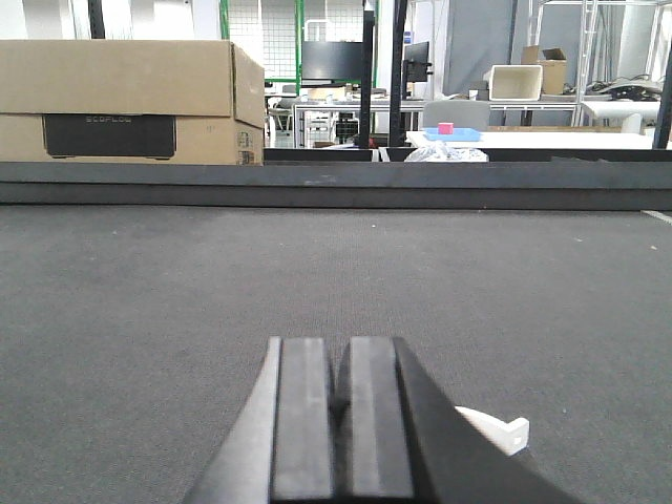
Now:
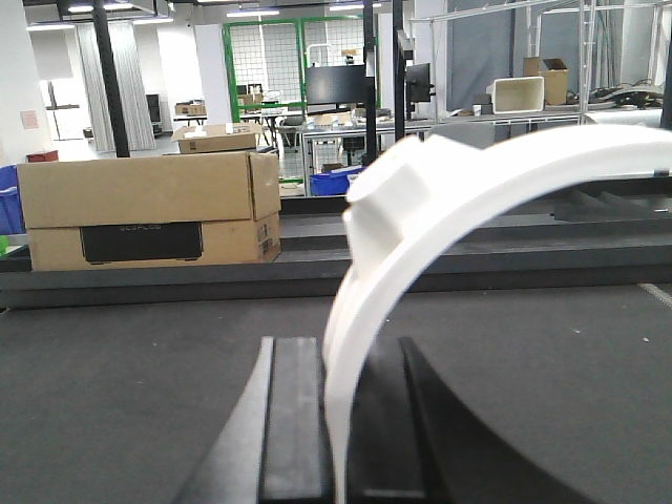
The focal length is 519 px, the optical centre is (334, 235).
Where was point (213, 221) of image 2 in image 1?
[189, 116]
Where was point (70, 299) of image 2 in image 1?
[27, 195]
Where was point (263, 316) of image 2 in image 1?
[237, 218]
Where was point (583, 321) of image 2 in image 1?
[585, 233]
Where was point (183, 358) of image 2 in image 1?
[144, 244]
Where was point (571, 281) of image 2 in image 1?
[572, 205]
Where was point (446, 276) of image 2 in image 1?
[439, 191]
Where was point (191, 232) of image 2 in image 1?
[164, 127]
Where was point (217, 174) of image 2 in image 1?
[197, 64]
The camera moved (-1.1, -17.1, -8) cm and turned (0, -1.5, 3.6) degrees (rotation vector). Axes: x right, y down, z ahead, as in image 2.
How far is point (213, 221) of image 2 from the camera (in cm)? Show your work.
Same point in image 1: (189, 116)
Lens distortion: small
With the camera's turn undone = (189, 116) rotated by (0, 1.5, -3.6) degrees = (196, 126)
Disparity in y = 126 - 221 = -95 px
Pixels from centre = 126 - 235 = -109 px
Depth = (focal length · move down - pixels from centre · move ahead) / disparity = (519 · (-17.1) - (-109) · (-8)) / (-95) = (-8874.9 - 872) / (-95) = -9746.9 / (-95) = 102.6 cm
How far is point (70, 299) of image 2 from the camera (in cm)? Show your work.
Same point in image 1: (27, 195)
Lens distortion: small
With the camera's turn undone = (27, 195) rotated by (0, 1.5, -3.6) degrees = (43, 214)
Disparity in y = 214 - 299 = -85 px
Pixels from centre = 214 - 235 = -21 px
Depth = (focal length · move down - pixels from centre · move ahead) / disparity = (519 · (-17.1) - (-21) · (-8)) / (-85) = (-8874.9 - 168) / (-85) = -9042.9 / (-85) = 106.4 cm
